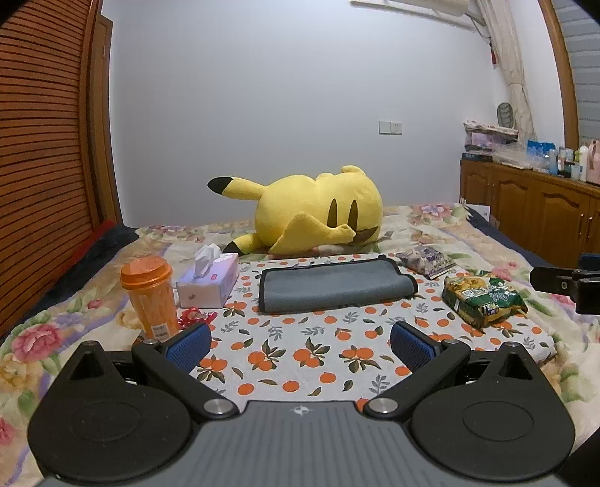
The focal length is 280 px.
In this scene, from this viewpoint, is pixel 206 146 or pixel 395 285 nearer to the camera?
pixel 395 285

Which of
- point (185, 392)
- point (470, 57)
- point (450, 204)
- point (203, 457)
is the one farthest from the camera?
point (470, 57)

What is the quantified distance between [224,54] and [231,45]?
81 mm

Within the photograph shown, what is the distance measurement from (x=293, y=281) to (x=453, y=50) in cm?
221.2

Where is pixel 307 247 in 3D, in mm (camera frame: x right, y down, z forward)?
(12, -33, 748)

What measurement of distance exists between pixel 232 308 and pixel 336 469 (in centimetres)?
48.4

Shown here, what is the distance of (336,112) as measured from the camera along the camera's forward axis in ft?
5.383

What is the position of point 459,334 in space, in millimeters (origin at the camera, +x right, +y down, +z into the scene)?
(246, 118, 380)

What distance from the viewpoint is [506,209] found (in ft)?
4.462

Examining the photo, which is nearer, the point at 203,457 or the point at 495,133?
the point at 203,457

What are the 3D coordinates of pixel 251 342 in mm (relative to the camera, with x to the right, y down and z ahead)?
(-79, 127, 408)

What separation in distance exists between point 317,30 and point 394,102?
29.09 inches

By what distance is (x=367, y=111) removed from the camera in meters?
1.645

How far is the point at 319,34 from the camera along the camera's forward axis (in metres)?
1.420

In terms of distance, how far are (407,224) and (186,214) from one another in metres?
1.453

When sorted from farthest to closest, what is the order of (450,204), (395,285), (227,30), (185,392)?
(227,30), (450,204), (395,285), (185,392)

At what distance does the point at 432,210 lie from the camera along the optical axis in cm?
110.9

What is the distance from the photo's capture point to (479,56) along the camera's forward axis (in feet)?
4.751

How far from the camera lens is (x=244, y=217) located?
1846 millimetres

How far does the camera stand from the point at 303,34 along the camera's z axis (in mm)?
1414

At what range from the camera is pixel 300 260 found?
27.89 inches

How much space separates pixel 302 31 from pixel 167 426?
207.1 cm

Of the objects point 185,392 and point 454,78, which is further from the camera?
point 454,78
